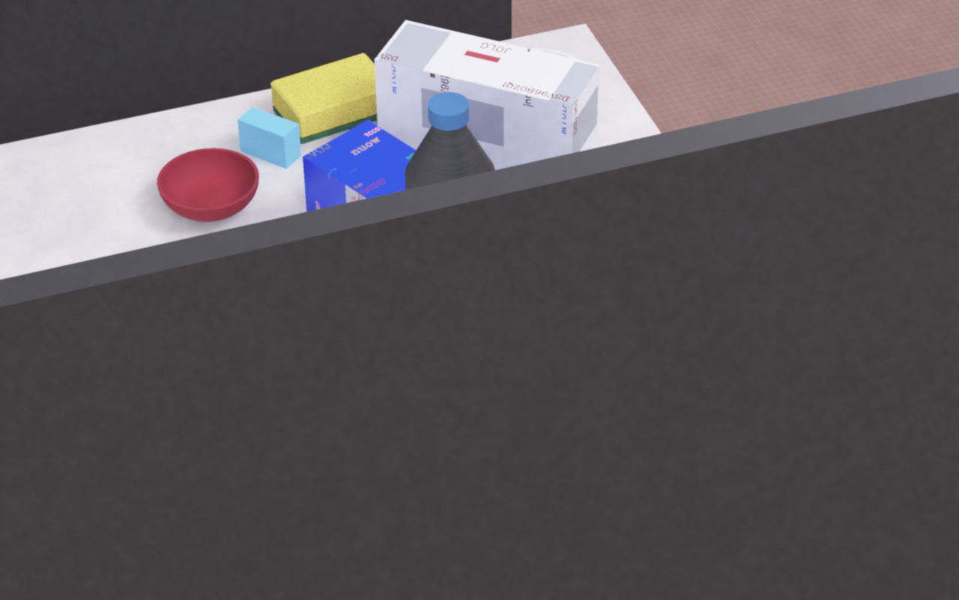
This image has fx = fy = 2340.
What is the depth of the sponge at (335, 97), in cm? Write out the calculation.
Real span ≈ 9.0 cm
Endpoints: (277, 115), (376, 85)
Apparent span = sqrt((376 - 277)^2 + (115 - 85)^2) = 103 px
Depth = focal length * real span / apparent span = 2340 * 9.0 / 103 = 204.5 cm
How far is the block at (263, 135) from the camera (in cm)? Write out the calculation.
Real span ≈ 5.6 cm
Endpoints: (238, 126), (300, 149)
Apparent span = sqrt((300 - 238)^2 + (149 - 126)^2) = 66 px
Depth = focal length * real span / apparent span = 2340 * 5.6 / 66 = 198.5 cm
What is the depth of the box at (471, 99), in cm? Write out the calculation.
Real span ≈ 19.0 cm
Endpoints: (375, 77), (598, 128)
Apparent span = sqrt((598 - 375)^2 + (128 - 77)^2) = 229 px
Depth = focal length * real span / apparent span = 2340 * 19.0 / 229 = 194.1 cm
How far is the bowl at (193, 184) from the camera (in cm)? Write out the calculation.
Real span ≈ 8.3 cm
Endpoints: (157, 184), (258, 184)
Apparent span = 258 - 157 = 101 px
Depth = focal length * real span / apparent span = 2340 * 8.3 / 101 = 192.3 cm
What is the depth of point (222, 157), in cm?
196.6
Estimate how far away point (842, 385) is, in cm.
133.4
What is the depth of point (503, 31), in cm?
241.8
